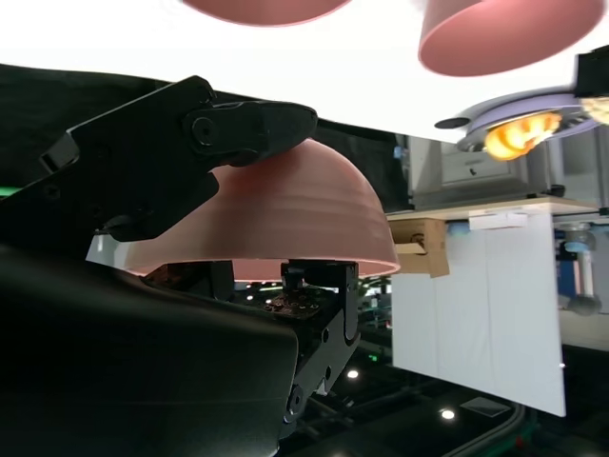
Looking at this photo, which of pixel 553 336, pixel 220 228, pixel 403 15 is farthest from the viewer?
pixel 553 336

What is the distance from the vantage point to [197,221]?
11.4cm

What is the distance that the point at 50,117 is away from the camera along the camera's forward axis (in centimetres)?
66.4

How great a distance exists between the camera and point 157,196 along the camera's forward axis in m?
0.081

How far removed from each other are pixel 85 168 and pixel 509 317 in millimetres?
2052

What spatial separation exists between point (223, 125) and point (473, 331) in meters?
2.134

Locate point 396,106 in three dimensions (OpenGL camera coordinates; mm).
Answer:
(131, 183, -551)

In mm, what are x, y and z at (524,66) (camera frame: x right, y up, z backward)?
(169, 128, -288)

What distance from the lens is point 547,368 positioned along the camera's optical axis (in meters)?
1.698

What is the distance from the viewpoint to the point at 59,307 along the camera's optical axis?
5.3cm

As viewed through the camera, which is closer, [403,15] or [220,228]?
[220,228]

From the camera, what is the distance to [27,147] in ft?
2.137

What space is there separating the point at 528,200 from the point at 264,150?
1575 millimetres

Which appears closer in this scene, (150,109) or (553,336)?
(150,109)

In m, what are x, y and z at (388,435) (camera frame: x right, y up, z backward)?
(0.703, -1.761, -3.202)

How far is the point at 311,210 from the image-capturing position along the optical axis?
11.7cm

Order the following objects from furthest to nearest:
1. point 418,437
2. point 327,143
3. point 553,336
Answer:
1. point 418,437
2. point 553,336
3. point 327,143

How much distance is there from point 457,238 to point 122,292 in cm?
206.2

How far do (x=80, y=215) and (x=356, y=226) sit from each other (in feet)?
0.267

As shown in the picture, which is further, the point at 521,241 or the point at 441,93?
the point at 521,241

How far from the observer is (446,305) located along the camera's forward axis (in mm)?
2047

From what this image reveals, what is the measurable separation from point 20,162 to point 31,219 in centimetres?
75.0

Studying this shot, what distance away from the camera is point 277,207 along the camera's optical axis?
0.115 meters
